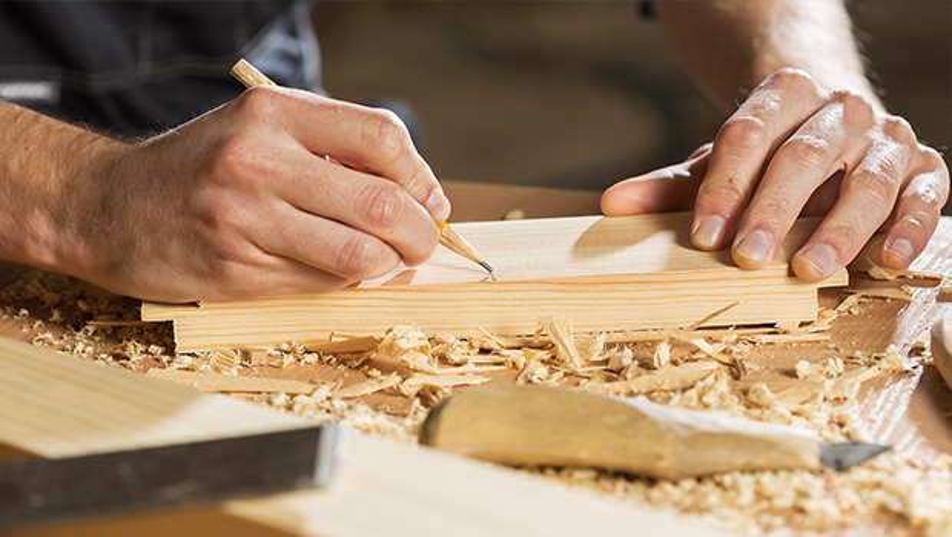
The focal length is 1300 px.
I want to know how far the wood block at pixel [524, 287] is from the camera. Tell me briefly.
The wood block at pixel [524, 287] is at a depth of 55.6 cm.
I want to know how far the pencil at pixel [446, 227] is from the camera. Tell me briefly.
The pencil at pixel [446, 227] is at a depth of 56.7 cm.
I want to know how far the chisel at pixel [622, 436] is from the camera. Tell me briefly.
The chisel at pixel [622, 436] is at a depth of 44.8 cm.
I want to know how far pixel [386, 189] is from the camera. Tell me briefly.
Pixel [386, 189] is at a depth of 53.7 cm.
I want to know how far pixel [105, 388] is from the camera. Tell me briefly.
Pixel [105, 388] is at a depth of 45.7 cm.
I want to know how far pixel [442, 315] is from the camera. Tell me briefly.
Pixel [442, 315] is at a depth of 56.0 cm.
